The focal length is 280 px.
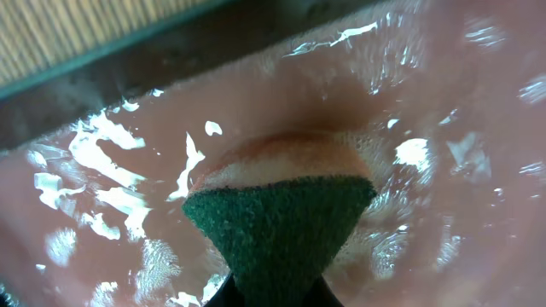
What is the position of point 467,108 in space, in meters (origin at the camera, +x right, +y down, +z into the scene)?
(0.053, -0.013, 0.076)

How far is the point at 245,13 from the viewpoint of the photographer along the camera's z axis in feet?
0.237

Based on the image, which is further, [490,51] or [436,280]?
[436,280]

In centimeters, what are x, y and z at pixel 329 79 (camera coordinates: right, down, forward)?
(1.5, -2.0, 7.5)

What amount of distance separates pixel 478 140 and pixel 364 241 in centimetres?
4.6

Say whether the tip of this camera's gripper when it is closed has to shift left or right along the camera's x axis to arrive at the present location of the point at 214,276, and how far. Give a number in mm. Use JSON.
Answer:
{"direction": "left", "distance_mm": 20}

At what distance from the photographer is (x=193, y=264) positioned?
0.313 ft

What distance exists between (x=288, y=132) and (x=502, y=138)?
6.1 cm

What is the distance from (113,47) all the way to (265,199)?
0.060 meters

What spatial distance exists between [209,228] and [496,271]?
0.100m

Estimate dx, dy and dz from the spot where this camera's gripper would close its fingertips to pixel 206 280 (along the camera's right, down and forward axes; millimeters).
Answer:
(-23, 11, 2)

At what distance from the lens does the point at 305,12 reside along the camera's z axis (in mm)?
70

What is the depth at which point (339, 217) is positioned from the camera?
66 mm

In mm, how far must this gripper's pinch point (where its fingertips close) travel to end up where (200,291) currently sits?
30

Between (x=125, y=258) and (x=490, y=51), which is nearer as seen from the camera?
(x=490, y=51)

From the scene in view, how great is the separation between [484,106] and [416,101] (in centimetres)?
1.9

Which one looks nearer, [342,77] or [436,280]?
[342,77]

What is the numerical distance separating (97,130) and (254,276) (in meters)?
0.062

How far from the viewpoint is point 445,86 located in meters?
0.074

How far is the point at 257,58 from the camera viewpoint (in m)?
0.074

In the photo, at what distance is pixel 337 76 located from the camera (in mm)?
74

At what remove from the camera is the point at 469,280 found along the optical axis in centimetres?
9.7

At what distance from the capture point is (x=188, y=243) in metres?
0.092

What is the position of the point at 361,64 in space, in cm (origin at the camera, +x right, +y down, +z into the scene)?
(2.3, -2.4, 7.2)
